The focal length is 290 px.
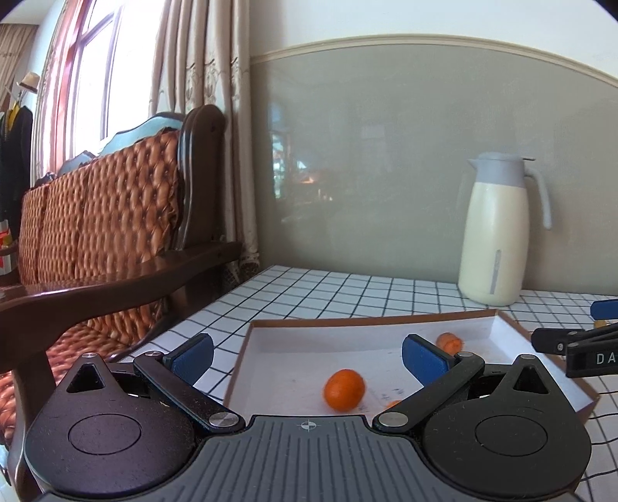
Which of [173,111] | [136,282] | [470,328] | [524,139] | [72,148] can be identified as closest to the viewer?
[470,328]

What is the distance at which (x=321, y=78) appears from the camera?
576 millimetres

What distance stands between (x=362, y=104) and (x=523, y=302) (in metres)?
0.534

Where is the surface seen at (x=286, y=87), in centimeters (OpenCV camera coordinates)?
(-5.5, -43.7, 61.0)

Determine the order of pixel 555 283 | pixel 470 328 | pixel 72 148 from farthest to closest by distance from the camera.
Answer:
pixel 72 148
pixel 555 283
pixel 470 328

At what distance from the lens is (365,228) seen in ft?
2.094

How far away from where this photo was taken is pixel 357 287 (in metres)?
0.559

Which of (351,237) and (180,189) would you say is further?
(351,237)

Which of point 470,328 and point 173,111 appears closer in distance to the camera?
point 470,328

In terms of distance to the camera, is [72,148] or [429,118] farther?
[72,148]

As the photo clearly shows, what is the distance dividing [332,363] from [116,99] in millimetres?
1441

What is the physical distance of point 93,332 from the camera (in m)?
0.649

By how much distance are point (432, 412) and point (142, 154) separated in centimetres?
76.0

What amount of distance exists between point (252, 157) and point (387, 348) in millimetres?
569

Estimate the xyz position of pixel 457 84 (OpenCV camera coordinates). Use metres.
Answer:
(0.322, -0.394, 0.472)

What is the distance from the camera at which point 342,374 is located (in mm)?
242

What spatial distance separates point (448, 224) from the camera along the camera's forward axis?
56.7 cm

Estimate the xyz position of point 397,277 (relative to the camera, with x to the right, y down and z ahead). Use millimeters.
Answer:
(200, 26, 636)

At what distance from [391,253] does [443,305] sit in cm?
20.0

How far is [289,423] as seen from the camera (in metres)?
0.060

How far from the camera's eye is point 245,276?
2.371ft

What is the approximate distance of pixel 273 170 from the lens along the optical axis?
0.681 meters

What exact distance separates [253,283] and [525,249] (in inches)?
20.84
